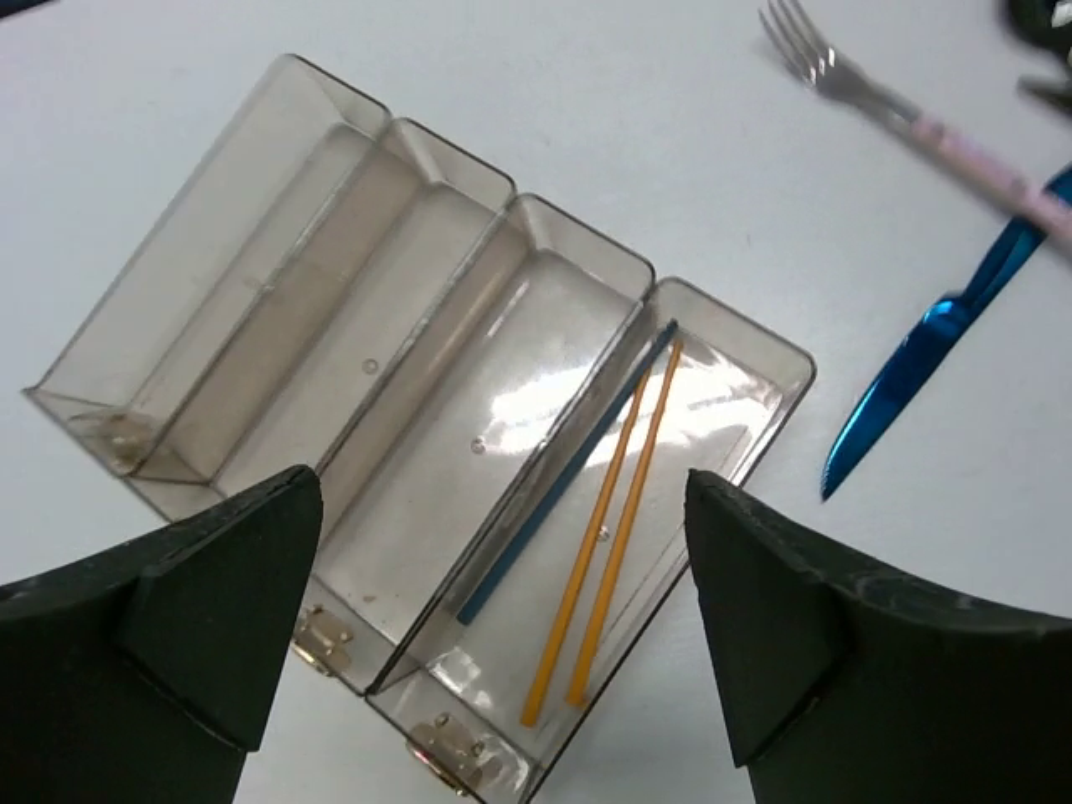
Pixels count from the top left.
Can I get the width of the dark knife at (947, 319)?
0.8 inches
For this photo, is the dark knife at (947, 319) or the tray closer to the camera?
The dark knife
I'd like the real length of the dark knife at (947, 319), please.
6.3 inches
